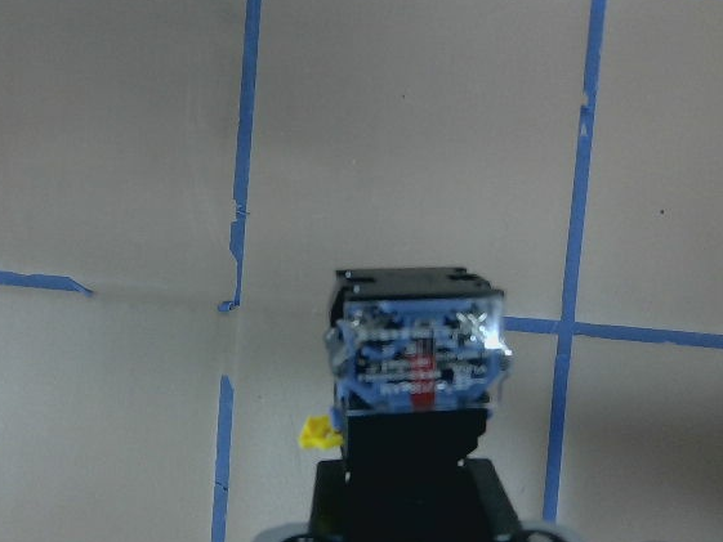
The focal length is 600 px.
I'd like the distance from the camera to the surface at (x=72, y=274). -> 0.427 meters or so.
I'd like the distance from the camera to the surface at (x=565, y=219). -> 0.424 meters or so.
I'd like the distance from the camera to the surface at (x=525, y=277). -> 0.426 meters or so.
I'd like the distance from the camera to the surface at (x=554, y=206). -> 0.424 meters or so.
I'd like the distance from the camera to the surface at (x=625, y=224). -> 0.424 meters or so.
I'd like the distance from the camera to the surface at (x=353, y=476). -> 0.128 meters or so.
